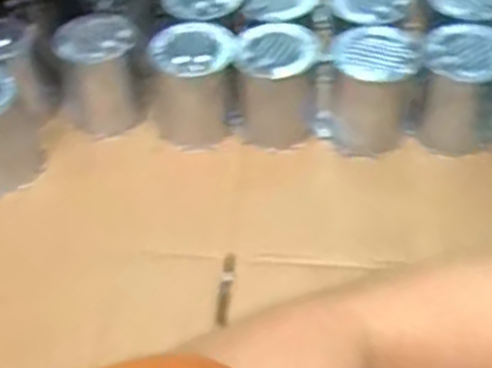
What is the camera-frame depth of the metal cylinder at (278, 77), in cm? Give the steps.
Edges: (278, 22), (278, 148)
True span parallel to the image plane: about 14.5 cm
Span in pixels = 148 - 22 = 126 px
Focal length: about 700 px
Depth = focal length * true span / span in pixels = 700 * 14.5 / 126 = 80.6 cm
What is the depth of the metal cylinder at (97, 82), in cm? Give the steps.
Edges: (98, 14), (98, 136)
True span parallel to the image plane: about 14.5 cm
Span in pixels = 136 - 14 = 122 px
Depth = focal length * true span / span in pixels = 700 * 14.5 / 122 = 83.2 cm
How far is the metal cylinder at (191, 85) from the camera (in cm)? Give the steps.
Edges: (191, 22), (191, 147)
True span parallel to the image plane: about 14.3 cm
Span in pixels = 147 - 22 = 125 px
Depth = focal length * true span / span in pixels = 700 * 14.3 / 125 = 80.1 cm
